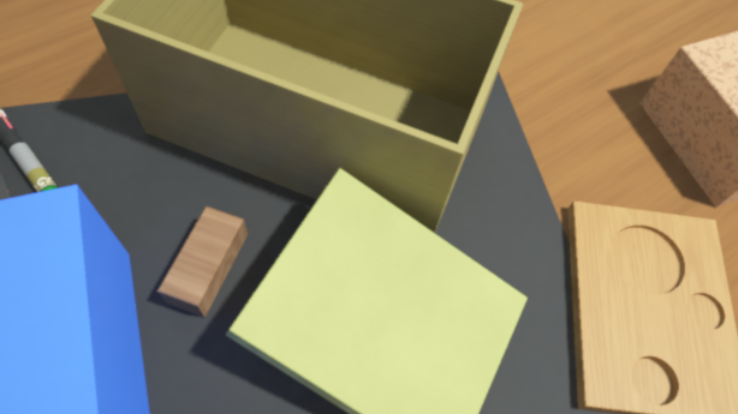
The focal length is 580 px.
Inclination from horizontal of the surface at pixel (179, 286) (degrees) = 0
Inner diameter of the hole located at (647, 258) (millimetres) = 47
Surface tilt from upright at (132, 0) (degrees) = 0
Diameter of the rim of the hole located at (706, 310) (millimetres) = 23
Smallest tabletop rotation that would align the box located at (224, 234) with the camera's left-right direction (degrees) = 70
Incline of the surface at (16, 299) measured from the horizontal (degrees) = 0
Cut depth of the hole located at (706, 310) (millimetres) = 4
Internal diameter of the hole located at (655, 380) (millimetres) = 27
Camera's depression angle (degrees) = 61
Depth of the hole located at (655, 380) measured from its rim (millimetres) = 6
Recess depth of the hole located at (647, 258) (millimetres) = 4
